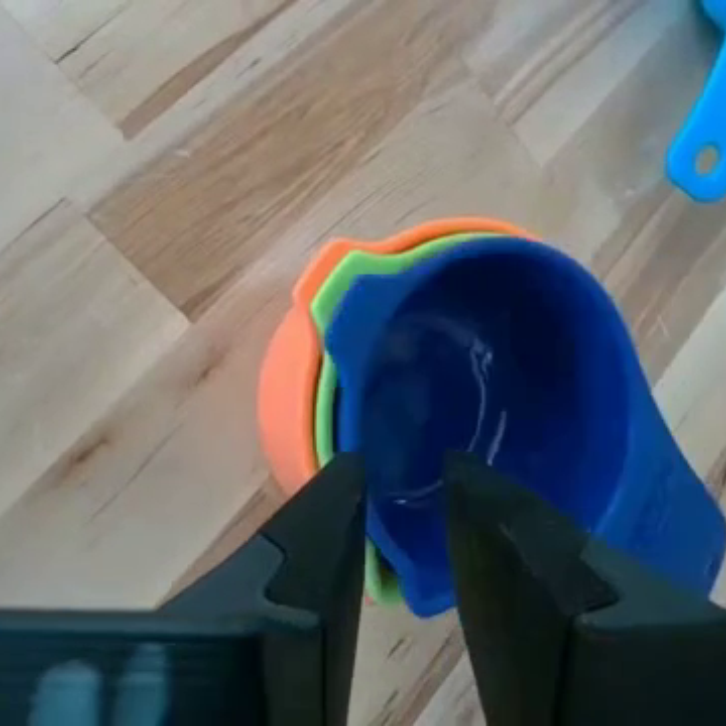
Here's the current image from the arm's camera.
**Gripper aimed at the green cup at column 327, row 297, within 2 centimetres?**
No

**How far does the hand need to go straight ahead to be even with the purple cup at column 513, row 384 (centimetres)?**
6 centimetres

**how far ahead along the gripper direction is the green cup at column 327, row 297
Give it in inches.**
1 inch

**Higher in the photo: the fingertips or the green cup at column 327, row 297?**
The green cup at column 327, row 297

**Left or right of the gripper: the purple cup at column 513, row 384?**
Right

